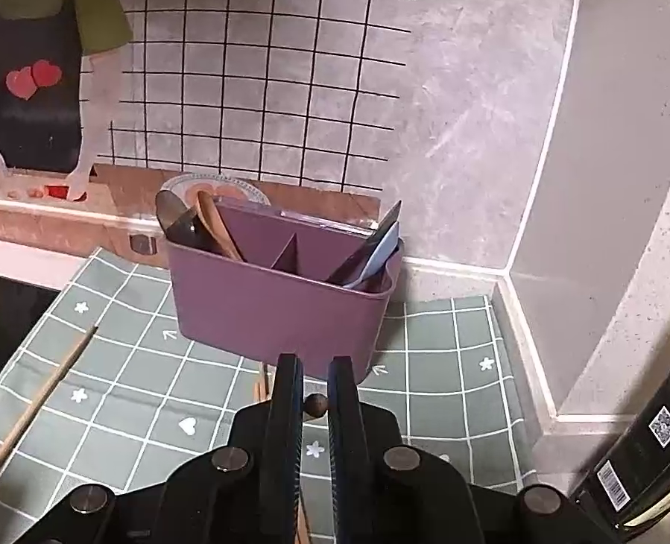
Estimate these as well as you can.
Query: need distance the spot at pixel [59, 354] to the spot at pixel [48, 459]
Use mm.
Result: 112
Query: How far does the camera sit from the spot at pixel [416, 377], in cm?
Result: 40.2
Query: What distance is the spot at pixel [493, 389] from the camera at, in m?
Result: 0.368
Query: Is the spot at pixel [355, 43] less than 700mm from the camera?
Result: Yes
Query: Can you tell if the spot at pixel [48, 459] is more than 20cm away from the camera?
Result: Yes
